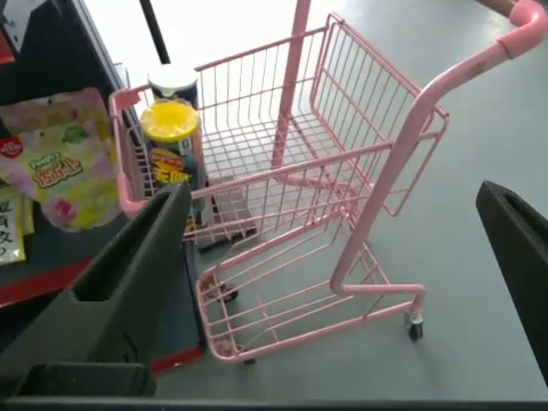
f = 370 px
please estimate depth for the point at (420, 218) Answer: about 52.9 inches
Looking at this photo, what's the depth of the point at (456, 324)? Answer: about 43.1 inches
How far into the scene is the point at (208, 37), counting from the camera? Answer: about 88.6 inches
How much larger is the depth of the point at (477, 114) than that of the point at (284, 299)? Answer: about 22.7 inches
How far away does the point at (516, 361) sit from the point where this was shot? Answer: about 39.8 inches
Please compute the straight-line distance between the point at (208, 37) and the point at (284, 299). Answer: about 68.8 inches
